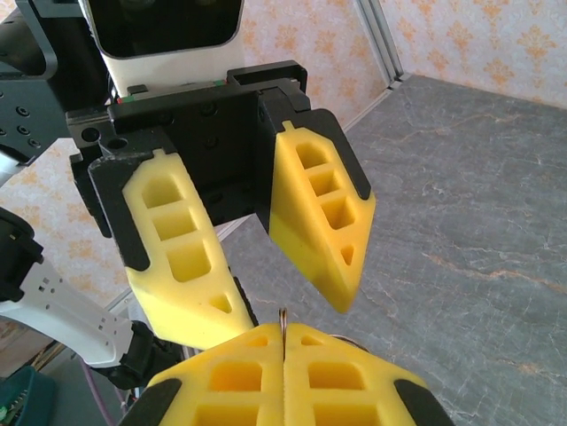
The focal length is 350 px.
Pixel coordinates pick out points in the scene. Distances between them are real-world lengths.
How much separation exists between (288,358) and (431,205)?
0.528 metres

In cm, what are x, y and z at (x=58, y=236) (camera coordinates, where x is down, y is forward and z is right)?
(5.6, 72.4, -48.1)

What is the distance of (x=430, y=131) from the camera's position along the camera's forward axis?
0.647 meters

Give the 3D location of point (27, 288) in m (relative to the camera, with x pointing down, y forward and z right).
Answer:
(0.088, 0.383, -0.290)

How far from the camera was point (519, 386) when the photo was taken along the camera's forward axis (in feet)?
1.165

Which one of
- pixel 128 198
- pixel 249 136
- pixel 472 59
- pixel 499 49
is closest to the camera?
pixel 128 198

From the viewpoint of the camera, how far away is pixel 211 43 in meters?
0.126

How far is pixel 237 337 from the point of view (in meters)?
0.080

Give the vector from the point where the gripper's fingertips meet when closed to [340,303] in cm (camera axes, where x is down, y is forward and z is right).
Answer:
(-0.4, 2.1, 1.7)

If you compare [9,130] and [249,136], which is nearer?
[249,136]

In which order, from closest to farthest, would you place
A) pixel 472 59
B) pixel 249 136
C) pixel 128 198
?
pixel 128 198, pixel 249 136, pixel 472 59

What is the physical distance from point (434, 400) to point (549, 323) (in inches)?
16.56

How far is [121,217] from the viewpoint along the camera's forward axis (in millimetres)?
97

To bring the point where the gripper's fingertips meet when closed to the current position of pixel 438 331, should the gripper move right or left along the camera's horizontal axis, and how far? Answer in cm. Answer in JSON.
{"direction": "right", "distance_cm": 18.7}

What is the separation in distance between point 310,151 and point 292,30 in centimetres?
68.8

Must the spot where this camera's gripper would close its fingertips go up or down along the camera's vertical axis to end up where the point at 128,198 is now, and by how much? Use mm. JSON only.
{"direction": "up", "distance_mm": 39}

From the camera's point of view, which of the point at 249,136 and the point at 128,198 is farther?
the point at 249,136

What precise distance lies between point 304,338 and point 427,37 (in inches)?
30.19

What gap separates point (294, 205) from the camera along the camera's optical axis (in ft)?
0.412

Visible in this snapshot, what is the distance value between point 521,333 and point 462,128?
366 mm

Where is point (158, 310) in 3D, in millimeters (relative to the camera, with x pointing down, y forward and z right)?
(28, 95, -36)

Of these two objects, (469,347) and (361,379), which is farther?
(469,347)

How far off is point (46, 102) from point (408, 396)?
20.8 centimetres

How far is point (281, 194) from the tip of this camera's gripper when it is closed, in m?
0.058

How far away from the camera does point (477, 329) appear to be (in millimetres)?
407

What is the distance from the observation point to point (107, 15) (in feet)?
0.347

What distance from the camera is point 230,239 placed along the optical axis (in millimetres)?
764
